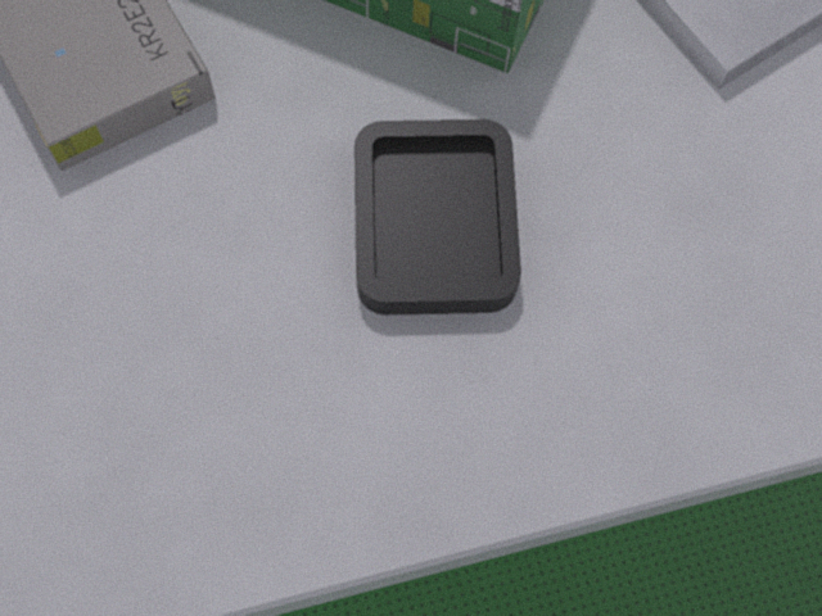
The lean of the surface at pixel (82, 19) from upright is 90°.
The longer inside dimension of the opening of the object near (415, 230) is 6 centimeters.
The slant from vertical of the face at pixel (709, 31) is 90°.
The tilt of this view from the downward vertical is 20°.
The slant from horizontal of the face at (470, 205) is 0°.
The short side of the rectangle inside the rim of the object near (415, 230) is 5 centimeters.
